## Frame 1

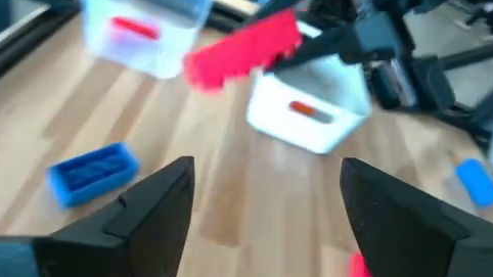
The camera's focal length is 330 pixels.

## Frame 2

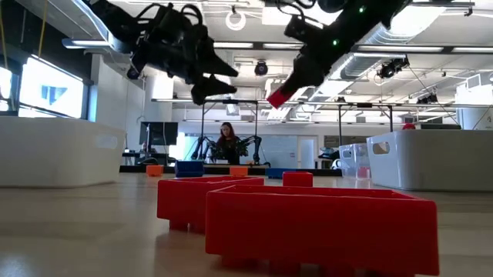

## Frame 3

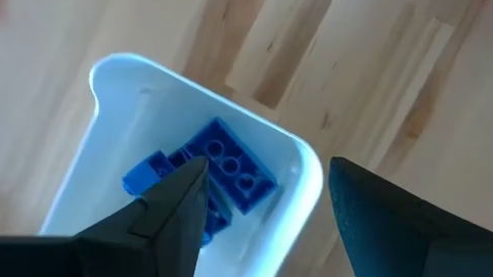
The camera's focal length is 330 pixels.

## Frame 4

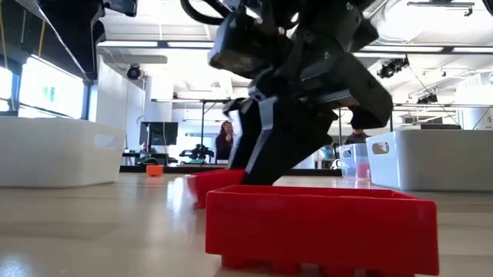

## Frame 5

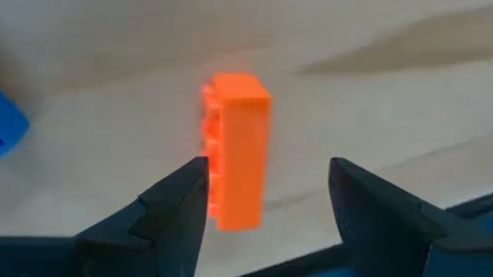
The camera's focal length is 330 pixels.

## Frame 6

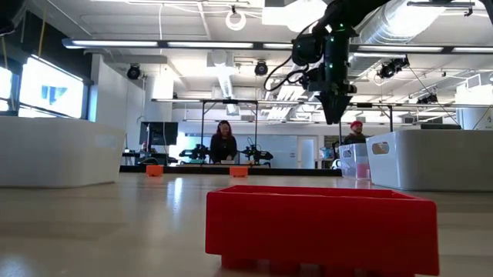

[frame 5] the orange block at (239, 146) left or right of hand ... left
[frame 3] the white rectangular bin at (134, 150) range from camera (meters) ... 0.258
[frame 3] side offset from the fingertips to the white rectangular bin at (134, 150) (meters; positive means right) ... -0.096
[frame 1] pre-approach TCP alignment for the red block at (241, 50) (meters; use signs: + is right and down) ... -0.012, -0.024
